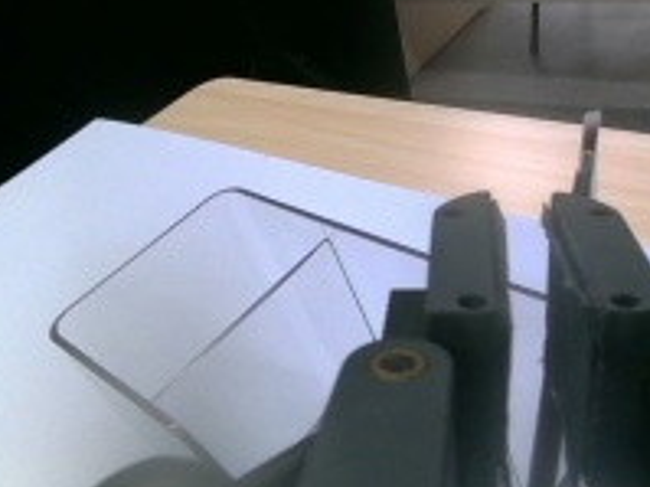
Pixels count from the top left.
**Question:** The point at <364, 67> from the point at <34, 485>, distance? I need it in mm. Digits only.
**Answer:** 1189

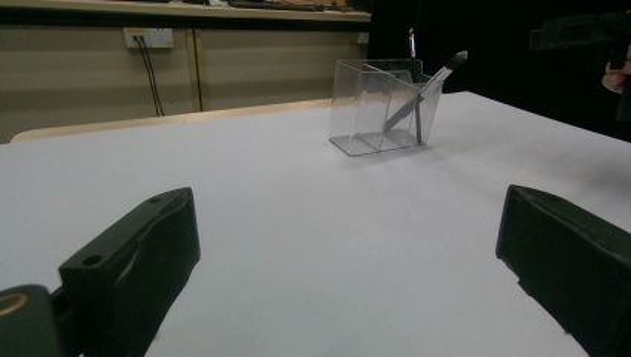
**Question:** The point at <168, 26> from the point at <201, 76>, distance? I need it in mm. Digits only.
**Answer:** 494

